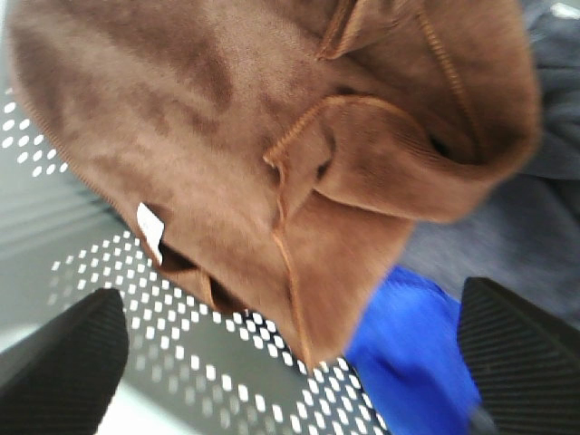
### Give the horizontal offset in the image from the fingertips to the small white tag.
(1) right: 9.0 centimetres
(2) left: 9.0 centimetres
(2) left: 9.0 centimetres

### Give the horizontal offset in the image from the fingertips to the blue cloth at (408, 343).
(1) right: 6.9 centimetres
(2) left: 6.9 centimetres
(1) right: 6.9 centimetres

### Give the horizontal offset in the image from the fingertips to the grey perforated basket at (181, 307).
(1) left: 6.3 centimetres
(2) right: 6.3 centimetres
(1) left: 6.3 centimetres

### Give the horizontal offset in the image from the fingertips to the grey cloth at (507, 227).
(1) right: 11.0 centimetres
(2) left: 11.0 centimetres
(1) right: 11.0 centimetres

### Give the horizontal offset in the image from the fingertips to the towel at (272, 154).
left: 0.6 centimetres

### how far is the towel off the gripper line vertically in the hand cam
(1) down: 2.2 centimetres
(2) up: 2.2 centimetres
(2) up: 2.2 centimetres

### Need depth of the towel from the camera.
(1) 13.6 centimetres
(2) 19.2 centimetres
(2) 19.2 centimetres

### Forward distance along the approach axis, fingertips to the blue cloth at (408, 343)?
(1) 4.7 centimetres
(2) 10.4 centimetres
(3) 2.2 centimetres
(2) 10.4 centimetres

